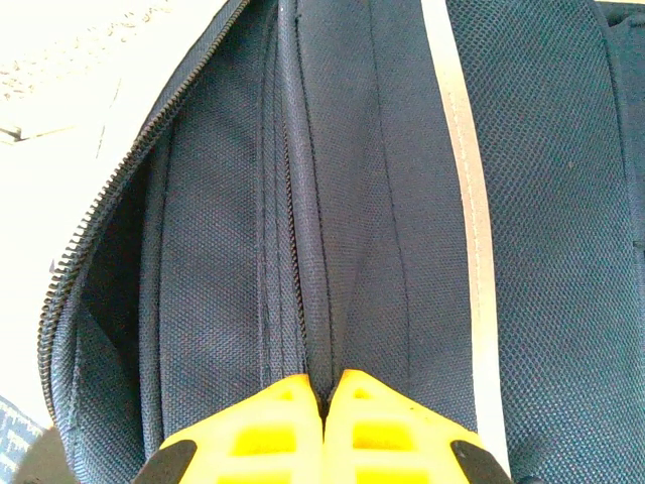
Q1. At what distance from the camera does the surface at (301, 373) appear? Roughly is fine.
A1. About 4 in from the camera.

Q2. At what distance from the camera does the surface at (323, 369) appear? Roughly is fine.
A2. About 4 in from the camera.

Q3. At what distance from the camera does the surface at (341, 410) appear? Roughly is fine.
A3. About 3 in from the camera.

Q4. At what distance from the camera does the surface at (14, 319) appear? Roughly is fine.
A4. About 23 in from the camera.

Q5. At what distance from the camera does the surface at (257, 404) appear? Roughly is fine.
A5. About 3 in from the camera.

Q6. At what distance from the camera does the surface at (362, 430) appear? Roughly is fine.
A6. About 3 in from the camera.

